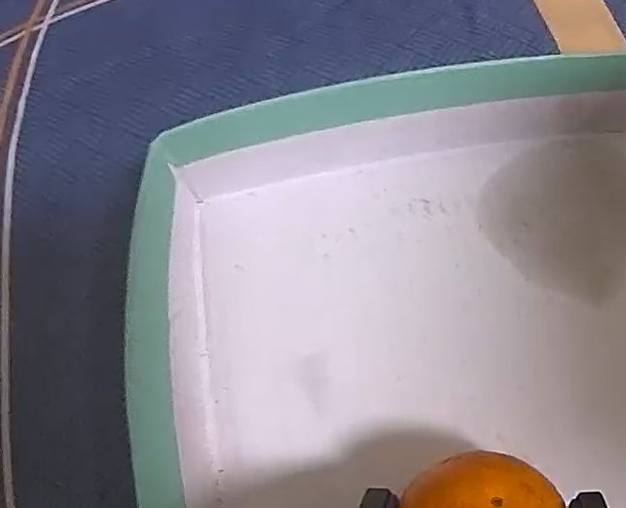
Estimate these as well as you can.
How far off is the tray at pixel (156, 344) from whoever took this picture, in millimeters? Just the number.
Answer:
135
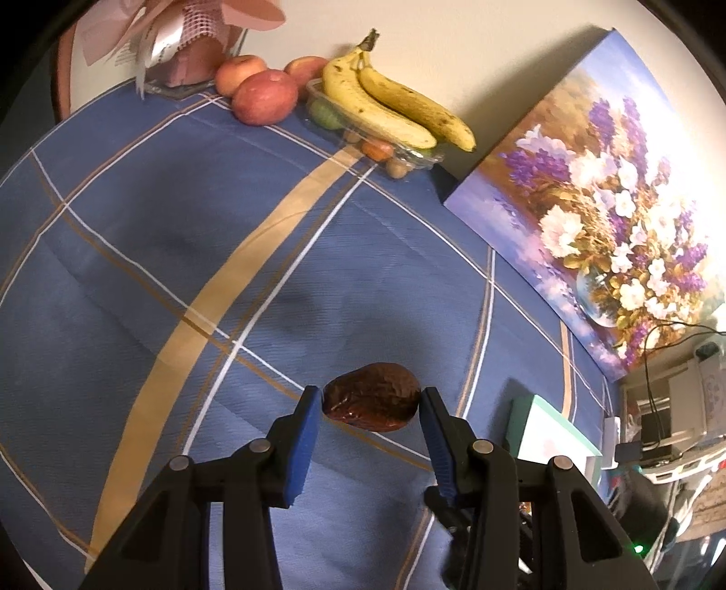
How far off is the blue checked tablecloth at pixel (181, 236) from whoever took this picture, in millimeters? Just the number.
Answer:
176
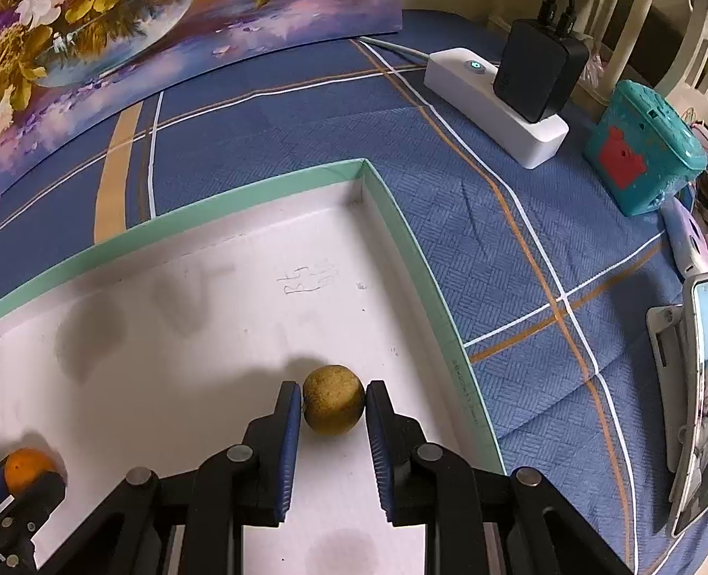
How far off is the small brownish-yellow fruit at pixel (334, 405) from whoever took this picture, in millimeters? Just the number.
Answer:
112
